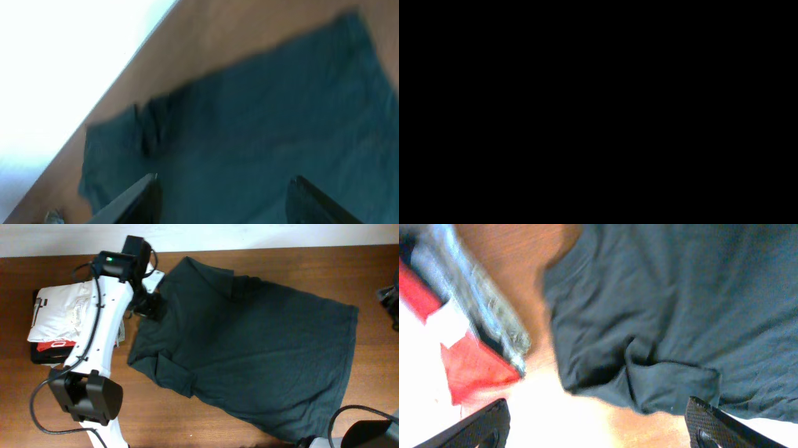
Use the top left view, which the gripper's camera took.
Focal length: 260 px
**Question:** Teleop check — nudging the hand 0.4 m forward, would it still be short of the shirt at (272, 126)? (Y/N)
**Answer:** N.

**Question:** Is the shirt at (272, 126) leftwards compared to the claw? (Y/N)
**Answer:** N.

